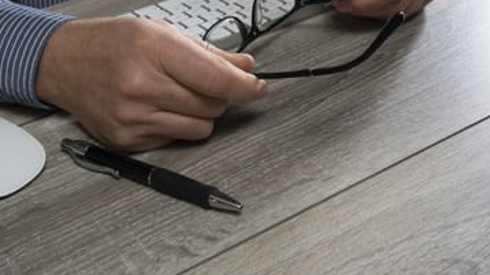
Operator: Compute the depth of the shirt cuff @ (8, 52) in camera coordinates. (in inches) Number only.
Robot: 30.4
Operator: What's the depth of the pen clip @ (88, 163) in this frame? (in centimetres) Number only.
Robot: 70.6
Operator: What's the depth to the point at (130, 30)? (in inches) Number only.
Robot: 28.3
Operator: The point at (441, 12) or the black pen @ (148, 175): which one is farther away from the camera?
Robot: point at (441, 12)
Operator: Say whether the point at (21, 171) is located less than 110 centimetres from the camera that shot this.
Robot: yes
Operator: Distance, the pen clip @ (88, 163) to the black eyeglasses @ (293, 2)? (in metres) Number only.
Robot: 0.245
